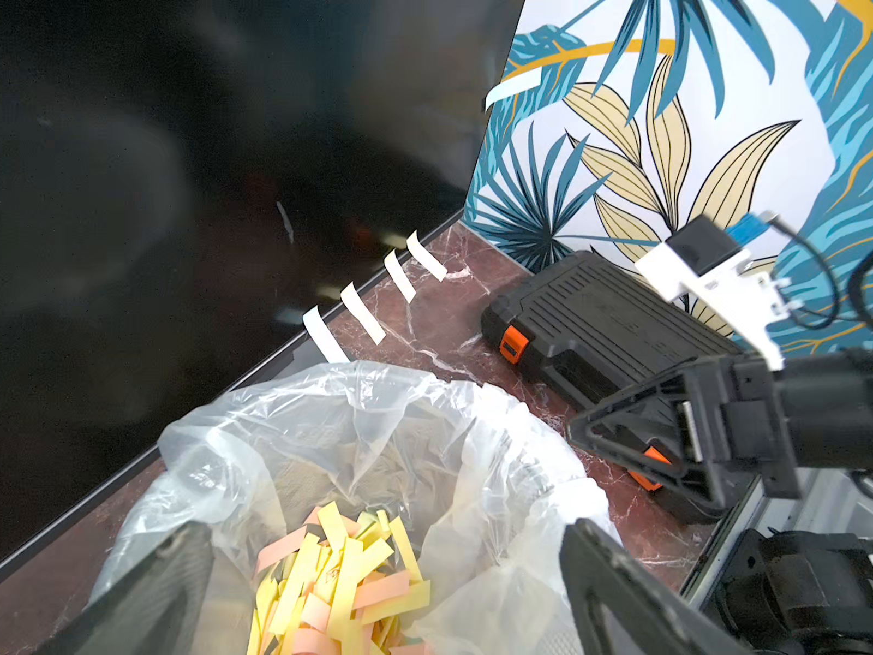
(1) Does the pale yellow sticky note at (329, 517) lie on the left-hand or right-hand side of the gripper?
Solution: left
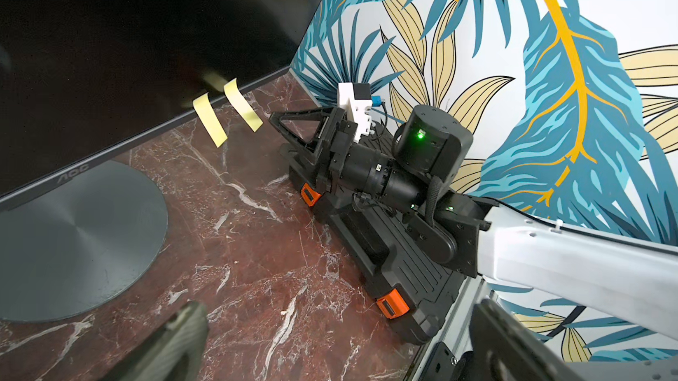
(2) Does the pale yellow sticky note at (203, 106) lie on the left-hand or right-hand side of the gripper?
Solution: left
